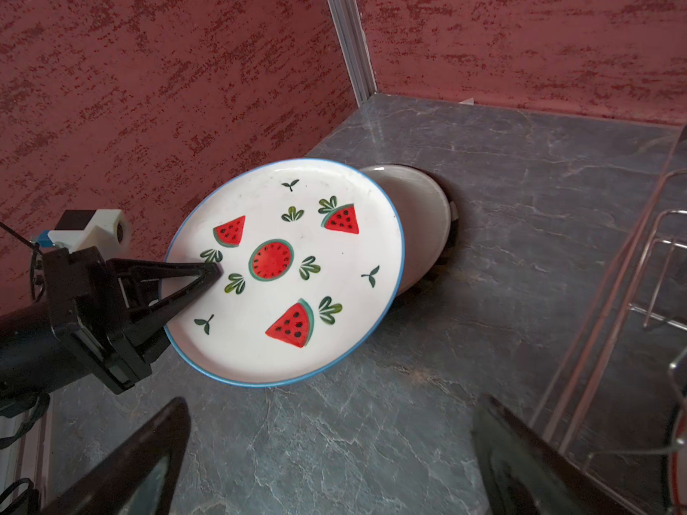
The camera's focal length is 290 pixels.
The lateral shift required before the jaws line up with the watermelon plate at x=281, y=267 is 3.5 cm to the left.
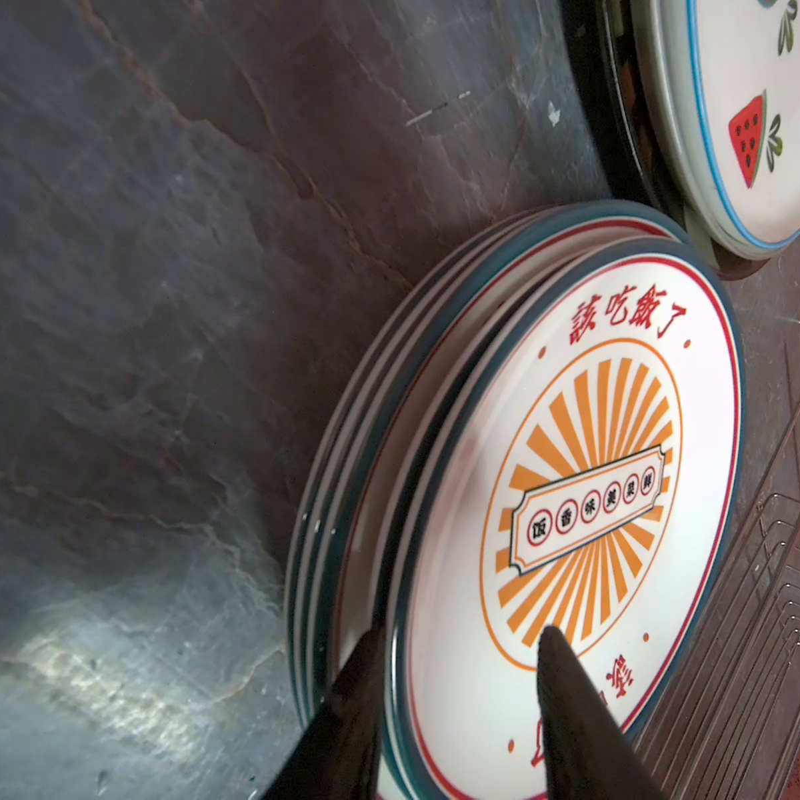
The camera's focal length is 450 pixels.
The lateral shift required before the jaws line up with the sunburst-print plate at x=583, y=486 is 4.2 cm to the right.
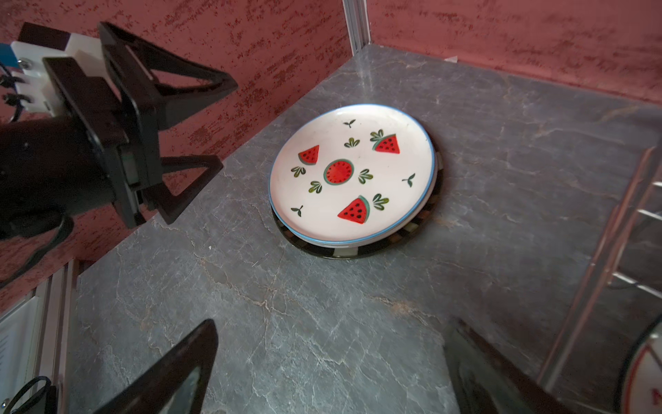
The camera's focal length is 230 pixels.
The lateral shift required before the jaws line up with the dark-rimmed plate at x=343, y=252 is 2.0 cm to the right.
